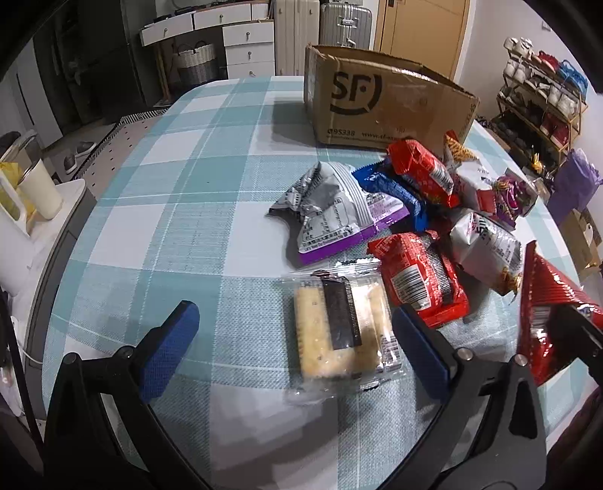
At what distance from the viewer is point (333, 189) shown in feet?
0.51

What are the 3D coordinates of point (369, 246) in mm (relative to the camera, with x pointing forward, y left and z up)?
(164, -53, -7)

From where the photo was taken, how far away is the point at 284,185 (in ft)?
0.73

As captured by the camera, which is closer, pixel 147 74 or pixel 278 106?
pixel 278 106

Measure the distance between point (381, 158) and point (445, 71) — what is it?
2.56m

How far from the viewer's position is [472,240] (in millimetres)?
127

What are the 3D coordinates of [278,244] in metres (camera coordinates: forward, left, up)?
(0.182, 0.013, -0.005)

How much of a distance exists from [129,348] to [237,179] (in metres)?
0.19

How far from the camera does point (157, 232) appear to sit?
0.611 feet

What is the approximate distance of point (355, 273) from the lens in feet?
0.51

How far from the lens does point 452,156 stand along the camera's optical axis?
18.6 centimetres

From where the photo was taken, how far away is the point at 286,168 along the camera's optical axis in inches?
9.34

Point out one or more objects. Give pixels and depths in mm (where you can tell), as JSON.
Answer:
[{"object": "grey-and-purple bag", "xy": [335, 211], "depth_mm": 151}, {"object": "checked tablecloth", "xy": [181, 211], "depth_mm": 201}, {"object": "open cardboard box", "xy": [384, 106], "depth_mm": 208}, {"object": "clear biscuit pack", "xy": [341, 326]}, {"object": "red packet", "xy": [418, 281], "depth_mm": 136}, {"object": "red chip bag", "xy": [547, 302]}]

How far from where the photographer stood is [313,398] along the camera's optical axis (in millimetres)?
117

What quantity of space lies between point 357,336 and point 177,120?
0.40 m

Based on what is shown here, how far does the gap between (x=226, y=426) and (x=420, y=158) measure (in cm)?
23.8

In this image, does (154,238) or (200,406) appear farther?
(154,238)

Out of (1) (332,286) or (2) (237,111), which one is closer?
(1) (332,286)
